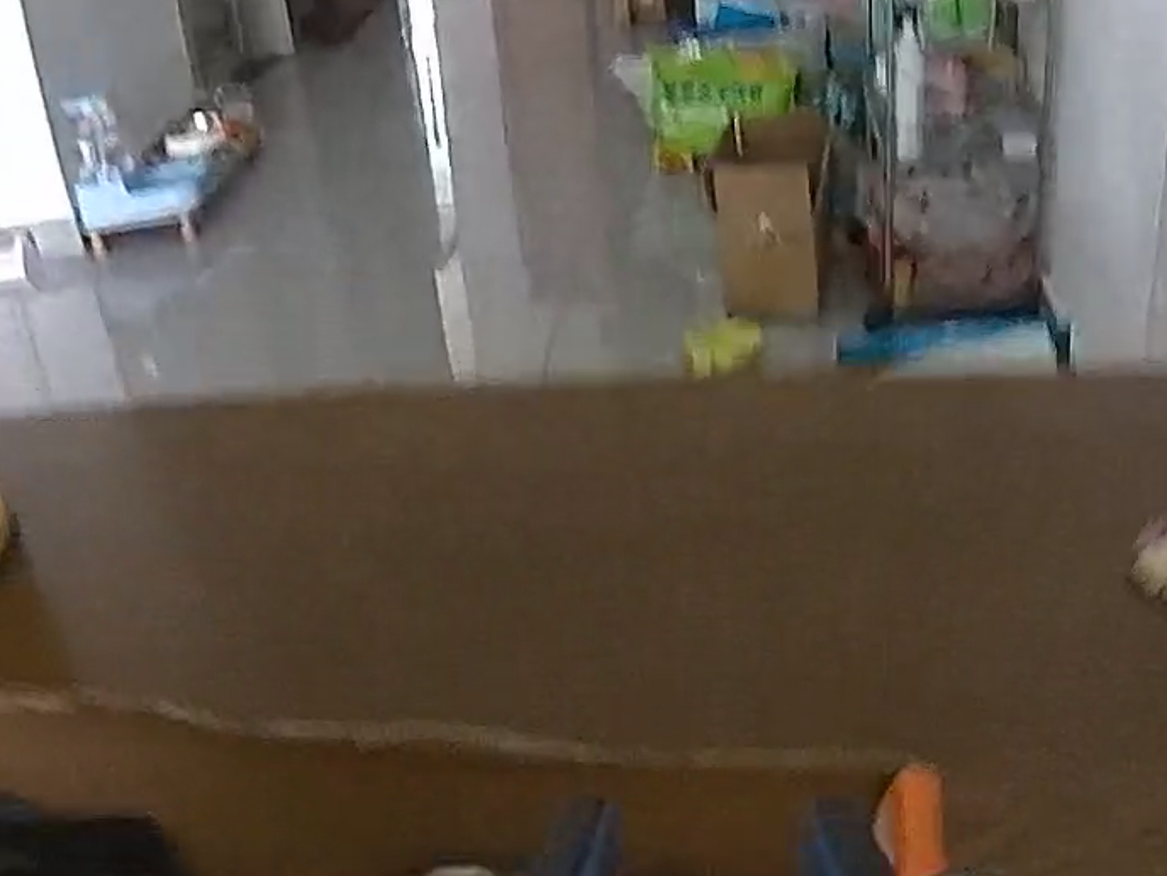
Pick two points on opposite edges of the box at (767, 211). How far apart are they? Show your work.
Real size: about 18.1 cm
Opposite edges: (713, 208), (825, 215)
Size in the image = sqrt((825 - 713)^2 + (215 - 208)^2) = 112 px
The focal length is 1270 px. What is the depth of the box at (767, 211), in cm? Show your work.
Distance = focal length * real size / size in the image = 1270 * 18.1 / 112 = 205.2 cm
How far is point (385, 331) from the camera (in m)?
2.241
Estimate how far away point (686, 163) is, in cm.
266.5
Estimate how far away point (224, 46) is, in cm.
343.4
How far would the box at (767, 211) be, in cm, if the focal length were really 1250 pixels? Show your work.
Distance = focal length * real size / size in the image = 1250 * 18.1 / 112 = 202.0 cm
